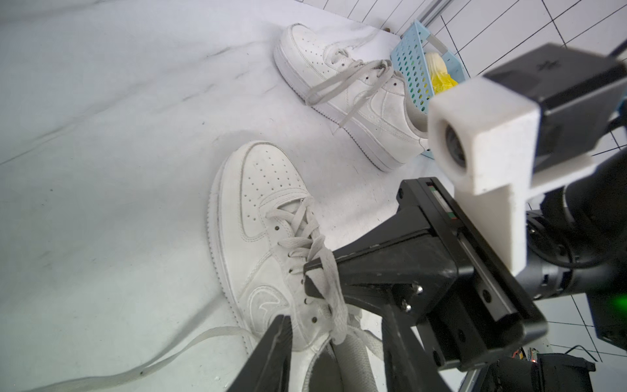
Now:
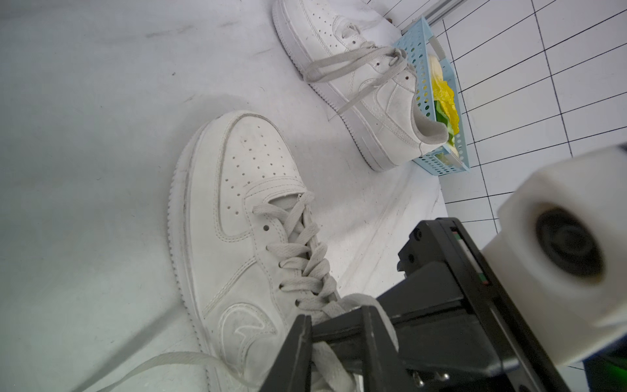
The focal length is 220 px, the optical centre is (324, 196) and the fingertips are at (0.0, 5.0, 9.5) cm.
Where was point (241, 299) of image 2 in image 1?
[262, 283]
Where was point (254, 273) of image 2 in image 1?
[270, 263]
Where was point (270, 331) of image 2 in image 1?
[284, 304]
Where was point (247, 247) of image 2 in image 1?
[264, 244]
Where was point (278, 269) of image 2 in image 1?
[287, 258]
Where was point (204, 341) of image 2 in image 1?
[240, 319]
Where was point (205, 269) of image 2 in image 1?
[235, 264]
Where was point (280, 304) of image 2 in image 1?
[290, 284]
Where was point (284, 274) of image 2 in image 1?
[292, 261]
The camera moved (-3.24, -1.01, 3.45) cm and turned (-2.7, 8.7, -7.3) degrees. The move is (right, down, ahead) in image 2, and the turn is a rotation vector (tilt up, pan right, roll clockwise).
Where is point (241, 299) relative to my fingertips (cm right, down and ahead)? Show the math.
In image 1: (262, 283)
Lens distortion: small
Without the rotation = (262, 283) rotated by (2.7, -8.7, 7.3) degrees = (215, 265)
Disparity in y = 265 - 299 = -34 px
Pixels from centre = 265 - 196 = 69 px
Depth = (focal length * move down - pixels from centre * move ahead) / disparity = (220 * (-1.01) - 69 * 3.45) / (-34) = (-222.2 - 238.05) / (-34) = -460.25 / (-34) = 13.5 cm
Right of the camera: about -5.1 cm
Down from the camera: about 5.9 cm
From the fingertips = (right, down, depth) - fingertips = (-5.1, 5.9, 13.5) - (0.0, 5.0, 9.5) = (-5.1, 0.9, 4.0) cm
Between the fingers? no
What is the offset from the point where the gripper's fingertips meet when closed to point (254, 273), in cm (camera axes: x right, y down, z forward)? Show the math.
In image 1: (270, 263)
Lens distortion: small
Without the rotation = (270, 263) rotated by (2.7, -8.7, 7.3) degrees = (226, 245)
Disparity in x = 226 - 254 = -28 px
Pixels from centre = 226 - 324 = -98 px
Depth = (focal length * move right - pixels from centre * move ahead) / disparity = (220 * (-3.24) - (-98) * 3.45) / (-28) = (-712.8 - (-338.1)) / (-28) = -374.7 / (-28) = 13.4 cm
Right of the camera: about -4.3 cm
Down from the camera: about 4.4 cm
From the fingertips = (right, down, depth) - fingertips = (-4.3, 4.4, 13.4) - (0.0, 5.0, 9.5) = (-4.3, -0.6, 3.9) cm
Between the fingers? no
